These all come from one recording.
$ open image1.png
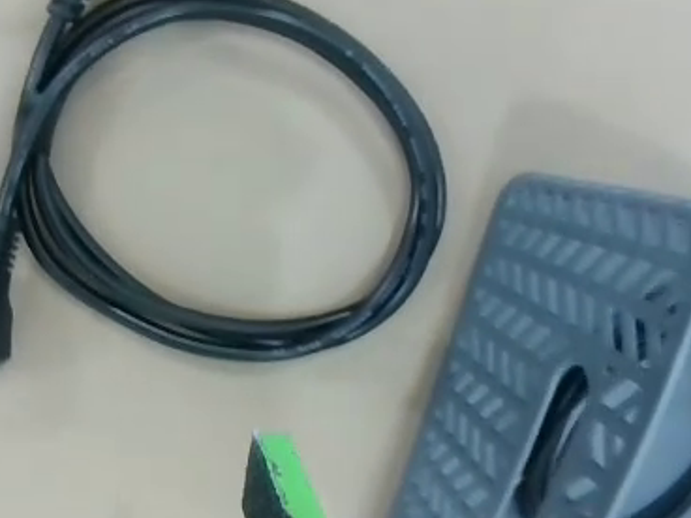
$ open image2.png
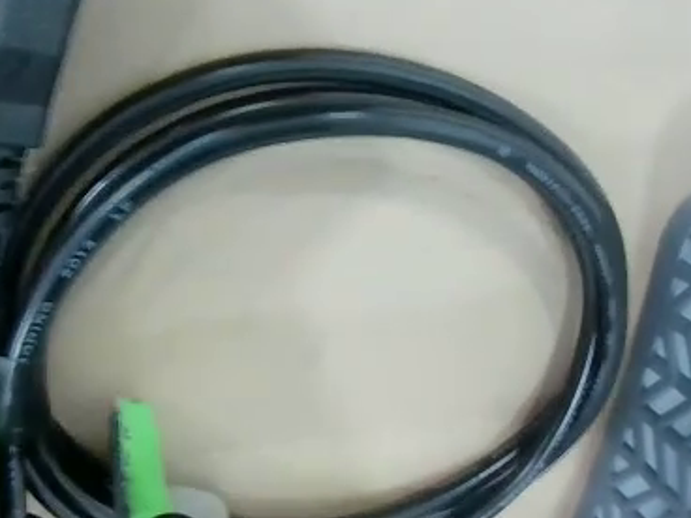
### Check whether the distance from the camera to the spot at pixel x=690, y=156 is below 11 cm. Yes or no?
no

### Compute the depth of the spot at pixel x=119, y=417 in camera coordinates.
13.2 cm

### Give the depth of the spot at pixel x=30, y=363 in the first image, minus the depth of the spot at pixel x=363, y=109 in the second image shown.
10.6 cm

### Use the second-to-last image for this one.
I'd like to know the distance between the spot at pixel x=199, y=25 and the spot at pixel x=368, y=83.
6.5 cm

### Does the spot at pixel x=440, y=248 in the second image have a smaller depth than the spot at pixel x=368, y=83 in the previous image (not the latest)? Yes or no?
yes

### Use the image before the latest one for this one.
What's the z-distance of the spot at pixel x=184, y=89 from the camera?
23.0 cm

